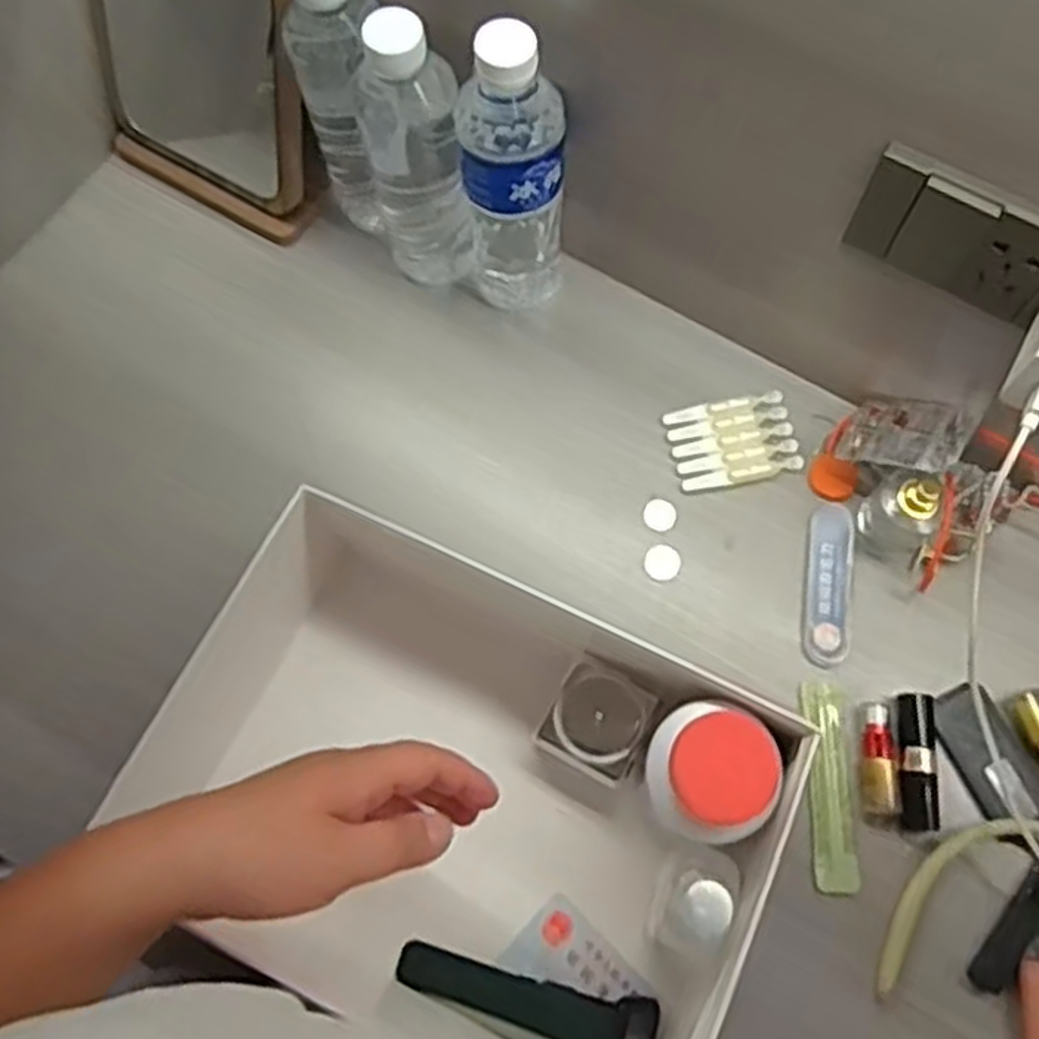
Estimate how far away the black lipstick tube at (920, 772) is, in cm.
57.2
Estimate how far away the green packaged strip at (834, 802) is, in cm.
56.6
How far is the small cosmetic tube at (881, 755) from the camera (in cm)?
56.7
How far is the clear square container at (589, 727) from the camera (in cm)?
55.3
